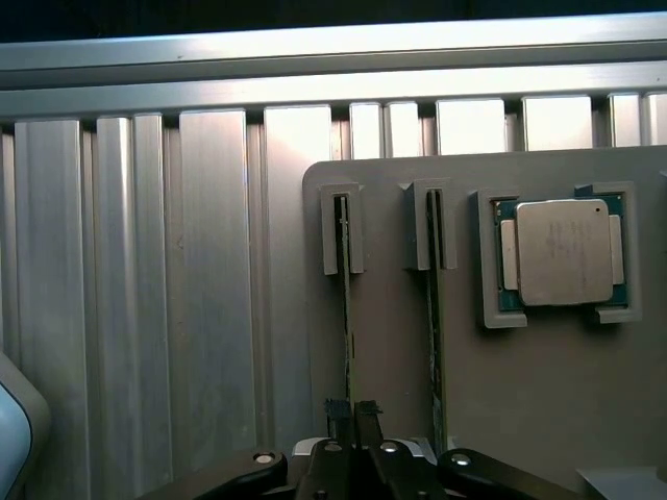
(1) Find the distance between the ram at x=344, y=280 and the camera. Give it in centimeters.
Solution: Its depth is about 16cm.
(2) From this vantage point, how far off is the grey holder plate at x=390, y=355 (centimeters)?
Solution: 18cm or so.
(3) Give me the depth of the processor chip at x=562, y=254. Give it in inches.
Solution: The depth is 6in.
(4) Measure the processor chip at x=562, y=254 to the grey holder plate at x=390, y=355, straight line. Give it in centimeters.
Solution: About 8cm.
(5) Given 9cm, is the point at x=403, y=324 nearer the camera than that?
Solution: nope
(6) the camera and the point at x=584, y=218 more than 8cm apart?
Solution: yep
